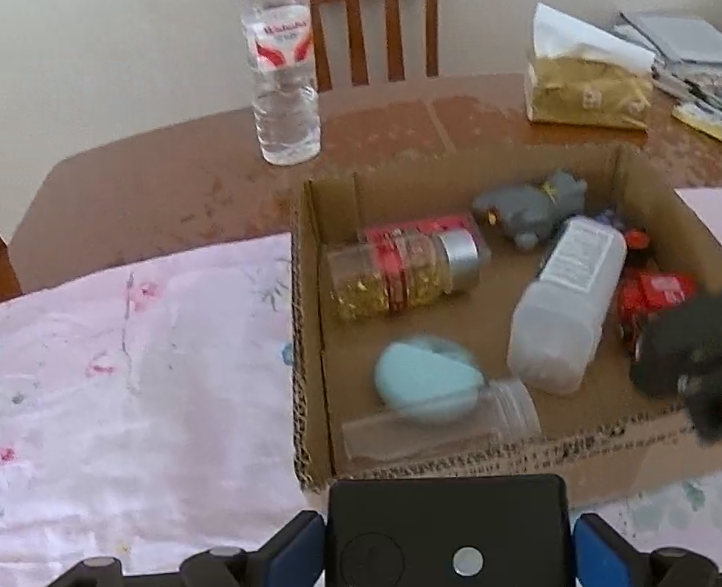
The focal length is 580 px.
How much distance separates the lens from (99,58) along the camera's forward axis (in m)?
1.17

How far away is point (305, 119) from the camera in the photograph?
1.773 ft

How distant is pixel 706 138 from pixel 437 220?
0.38 meters

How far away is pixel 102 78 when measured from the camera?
1.21 metres

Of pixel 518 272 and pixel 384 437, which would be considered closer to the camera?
pixel 384 437

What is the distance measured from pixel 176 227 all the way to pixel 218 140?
0.16m

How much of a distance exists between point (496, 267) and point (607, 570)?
302mm

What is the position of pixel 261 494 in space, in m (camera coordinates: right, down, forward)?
(-0.056, 0.106, 0.299)

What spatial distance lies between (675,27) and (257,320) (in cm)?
128.2

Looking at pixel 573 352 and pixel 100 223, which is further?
pixel 100 223

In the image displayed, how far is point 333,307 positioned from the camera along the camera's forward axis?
0.38m

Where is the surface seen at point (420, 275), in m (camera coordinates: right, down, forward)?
(0.035, -0.011, 0.349)

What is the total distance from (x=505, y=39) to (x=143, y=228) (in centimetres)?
108.7

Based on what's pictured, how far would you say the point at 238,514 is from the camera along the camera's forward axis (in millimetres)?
291

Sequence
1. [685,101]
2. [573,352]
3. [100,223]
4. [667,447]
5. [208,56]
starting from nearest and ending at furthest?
[667,447] < [573,352] < [100,223] < [685,101] < [208,56]

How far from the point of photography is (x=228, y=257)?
0.45m

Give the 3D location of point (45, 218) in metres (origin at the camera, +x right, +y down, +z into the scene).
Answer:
(-0.350, -0.094, 0.575)

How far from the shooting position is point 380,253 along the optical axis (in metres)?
0.35

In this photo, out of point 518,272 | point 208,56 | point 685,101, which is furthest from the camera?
point 208,56

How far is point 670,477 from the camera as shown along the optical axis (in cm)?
25.5

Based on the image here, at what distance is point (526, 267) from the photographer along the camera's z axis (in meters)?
0.39

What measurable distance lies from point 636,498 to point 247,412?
229 millimetres

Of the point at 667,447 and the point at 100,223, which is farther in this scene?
the point at 100,223
